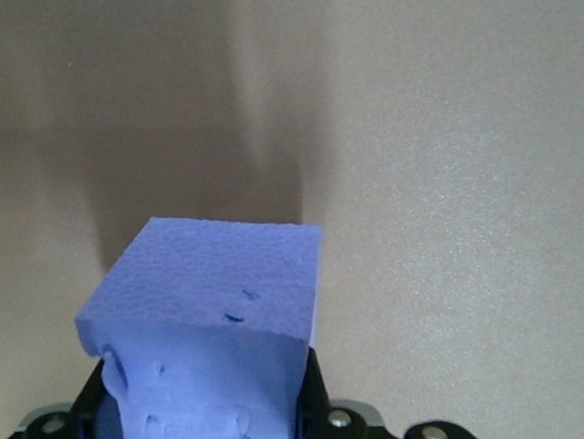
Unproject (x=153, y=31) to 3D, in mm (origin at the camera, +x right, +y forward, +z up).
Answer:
(-48, 174, 65)

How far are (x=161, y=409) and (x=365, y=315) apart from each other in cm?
9.5

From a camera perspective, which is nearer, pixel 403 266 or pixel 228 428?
pixel 228 428

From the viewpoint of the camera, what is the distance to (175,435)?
138 mm

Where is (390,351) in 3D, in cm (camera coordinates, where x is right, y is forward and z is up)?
(3.8, 21.2, -5.1)

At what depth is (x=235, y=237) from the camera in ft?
0.551

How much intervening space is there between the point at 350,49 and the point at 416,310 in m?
0.100

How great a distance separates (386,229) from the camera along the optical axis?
0.195 metres

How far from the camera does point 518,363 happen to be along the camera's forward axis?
0.211 m

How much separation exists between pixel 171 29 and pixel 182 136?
0.037m

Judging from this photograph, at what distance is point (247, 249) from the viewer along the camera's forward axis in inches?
6.37

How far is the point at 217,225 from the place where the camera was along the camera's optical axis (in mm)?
175

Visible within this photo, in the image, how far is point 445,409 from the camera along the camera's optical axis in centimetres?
21.9

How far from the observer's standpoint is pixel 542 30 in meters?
0.171

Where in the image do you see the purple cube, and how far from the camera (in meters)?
(207,358), 0.129 meters

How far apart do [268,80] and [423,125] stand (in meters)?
0.055

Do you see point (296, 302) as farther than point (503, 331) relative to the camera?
No

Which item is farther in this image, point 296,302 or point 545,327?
point 545,327
